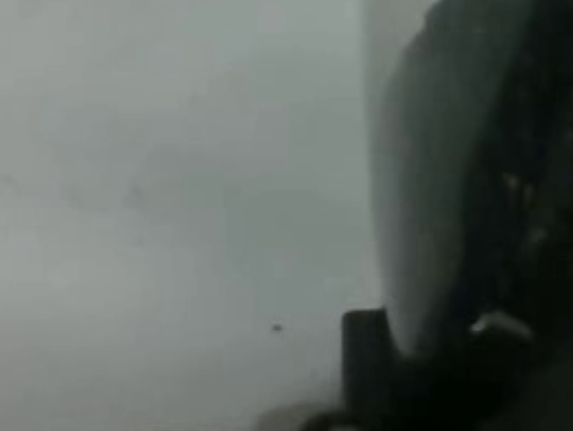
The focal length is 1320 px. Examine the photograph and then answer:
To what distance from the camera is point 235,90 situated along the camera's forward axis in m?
0.27

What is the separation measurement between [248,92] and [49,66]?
0.04 m

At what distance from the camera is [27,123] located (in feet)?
0.89

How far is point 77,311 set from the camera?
0.797 feet

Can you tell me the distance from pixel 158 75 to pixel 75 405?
7.7cm

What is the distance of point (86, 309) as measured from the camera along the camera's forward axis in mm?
243

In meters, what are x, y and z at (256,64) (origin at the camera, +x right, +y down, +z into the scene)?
(-0.006, -0.032, 0.277)

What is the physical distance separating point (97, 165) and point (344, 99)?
51 mm

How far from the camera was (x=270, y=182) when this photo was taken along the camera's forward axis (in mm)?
258

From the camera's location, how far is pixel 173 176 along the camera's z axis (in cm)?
26.0

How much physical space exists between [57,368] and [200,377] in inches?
0.98

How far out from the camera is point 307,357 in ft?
0.77

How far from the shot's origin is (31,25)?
0.29 metres

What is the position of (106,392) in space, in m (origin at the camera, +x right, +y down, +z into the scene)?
(-0.031, 0.030, 0.233)

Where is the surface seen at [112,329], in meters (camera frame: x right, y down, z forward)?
(-0.031, 0.020, 0.240)

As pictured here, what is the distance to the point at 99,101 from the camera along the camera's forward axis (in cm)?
27.3
